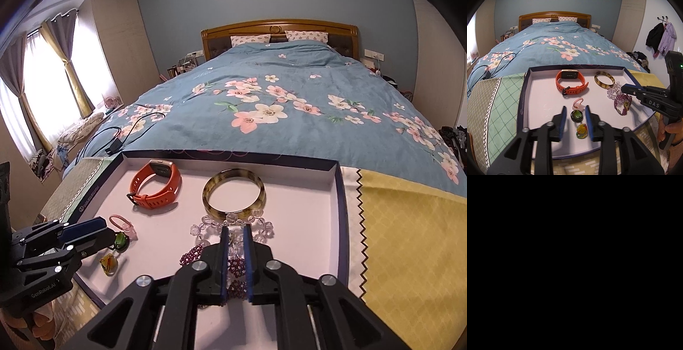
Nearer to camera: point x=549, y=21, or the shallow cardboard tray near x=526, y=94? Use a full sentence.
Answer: From the camera's viewpoint, the closer of point x=549, y=21 and the shallow cardboard tray near x=526, y=94 is the shallow cardboard tray near x=526, y=94.
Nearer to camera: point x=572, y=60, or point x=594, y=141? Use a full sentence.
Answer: From the camera's viewpoint, the closer of point x=572, y=60 and point x=594, y=141 is point x=594, y=141.
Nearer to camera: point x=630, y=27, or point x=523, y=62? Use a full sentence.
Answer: From the camera's viewpoint, the closer of point x=630, y=27 and point x=523, y=62 is point x=523, y=62.
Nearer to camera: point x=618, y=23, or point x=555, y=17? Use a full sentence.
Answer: From the camera's viewpoint, the closer of point x=618, y=23 and point x=555, y=17 is point x=555, y=17.
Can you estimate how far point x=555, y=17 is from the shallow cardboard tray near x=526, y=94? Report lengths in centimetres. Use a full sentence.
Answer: The segment joining the shallow cardboard tray near x=526, y=94 and point x=555, y=17 has a length of 207.3cm.
